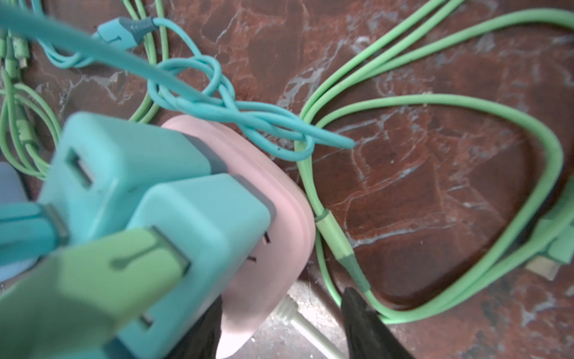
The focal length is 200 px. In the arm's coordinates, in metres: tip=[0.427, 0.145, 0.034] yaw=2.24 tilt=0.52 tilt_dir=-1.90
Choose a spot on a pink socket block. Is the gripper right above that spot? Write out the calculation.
Pink socket block: at (262, 282)
Spot straight below the gripper: (277, 296)
Gap right in the picture ~ -0.005 m
Gap up in the picture ~ 0.009 m
Picture right, in the arm's axes = (cos(yaw), sin(yaw)) = (cos(2.24), sin(2.24)) = (-0.620, 0.784)
Picture up, in the arm's axes = (-sin(yaw), cos(yaw)) = (-0.784, -0.620)
Move = gap right * picture right + gap up * picture up = -0.005 * (-0.620, 0.784) + 0.009 * (-0.784, -0.620) = (-0.004, -0.009) m
New position = tip + move = (0.427, 0.145) + (-0.004, -0.009) = (0.423, 0.136) m
Length of the move = sqrt((-0.004)**2 + (-0.009)**2) = 0.010 m
Lined up (within 0.02 m)? 0.010 < 0.02, so yes
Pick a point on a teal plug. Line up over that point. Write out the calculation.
Teal plug: at (114, 156)
Spot straight below the gripper: (277, 296)
Gap right in the picture ~ -0.025 m
Gap up in the picture ~ 0.058 m
Picture right, in the arm's axes = (cos(yaw), sin(yaw)) = (cos(2.24), sin(2.24)) = (-0.620, 0.784)
Picture up, in the arm's axes = (-sin(yaw), cos(yaw)) = (-0.784, -0.620)
Move = gap right * picture right + gap up * picture up = -0.025 * (-0.620, 0.784) + 0.058 * (-0.784, -0.620) = (-0.030, -0.056) m
New position = tip + move = (0.427, 0.145) + (-0.030, -0.056) = (0.397, 0.089) m
Length of the move = sqrt((-0.030)**2 + (-0.056)**2) = 0.064 m
Already lined up (within 0.02 m)? 0.064 >= 0.02, so no
